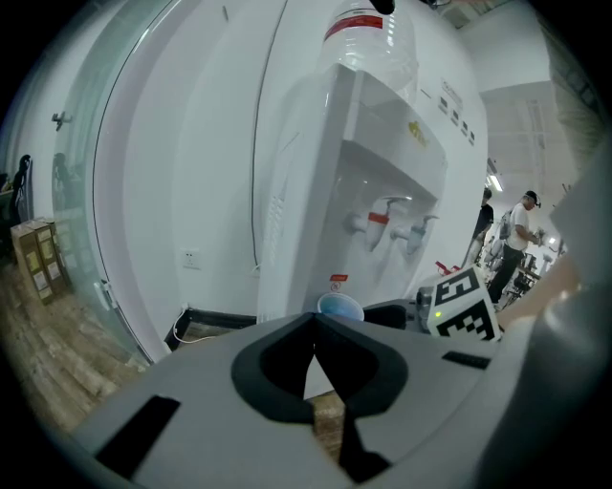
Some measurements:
Q1. Checking: how far is point (425, 267) from my camera right now? Round it.
A1. 28 in.

Q2. What's the 3D distance point (343, 127) to point (427, 261)? Round it.
A2. 36 in.

Q3. Given point (343, 127) and point (408, 223), return the one farther from the camera.
A3. Point (408, 223).

Q4. What depth does the camera see point (344, 240) at? Round it.
A4. 8 in.

